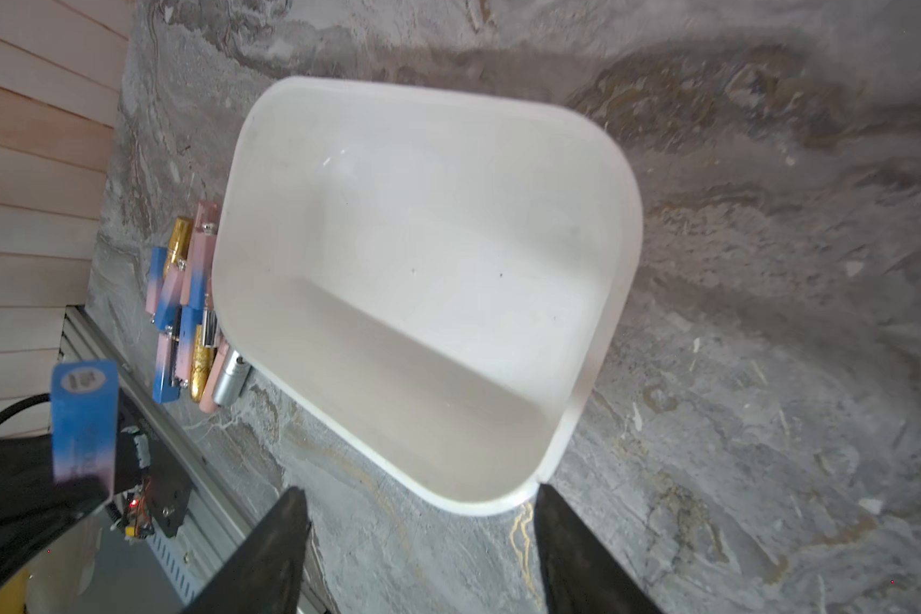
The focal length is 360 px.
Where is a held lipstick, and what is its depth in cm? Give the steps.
Location: (84, 425)
Opposite edges: (81, 476), (84, 360)
Size in the image = sqrt((84 - 81)^2 + (476 - 360)^2) = 116 px
Real size: about 4.6 cm
Distance = focal length * real size / size in the image = 360 * 4.6 / 116 = 14.3 cm
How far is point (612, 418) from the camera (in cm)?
18.6
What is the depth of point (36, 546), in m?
0.14
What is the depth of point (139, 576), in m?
0.44
